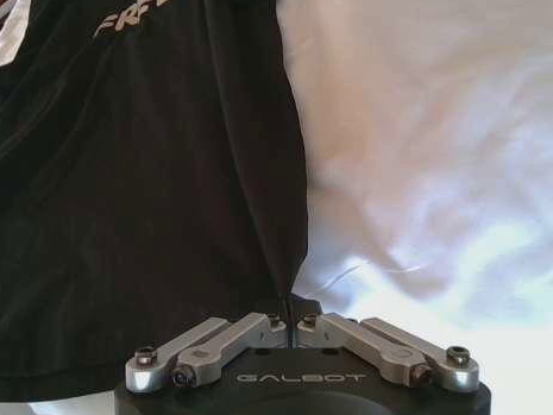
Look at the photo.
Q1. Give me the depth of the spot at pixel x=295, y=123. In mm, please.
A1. 315

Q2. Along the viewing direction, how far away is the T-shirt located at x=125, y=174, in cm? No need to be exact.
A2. 37

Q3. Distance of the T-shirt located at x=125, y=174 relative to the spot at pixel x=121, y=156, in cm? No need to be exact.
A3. 2

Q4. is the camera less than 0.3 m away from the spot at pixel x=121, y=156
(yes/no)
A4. No

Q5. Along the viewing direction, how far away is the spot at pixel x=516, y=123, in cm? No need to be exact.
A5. 25

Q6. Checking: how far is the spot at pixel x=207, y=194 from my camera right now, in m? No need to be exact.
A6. 0.31

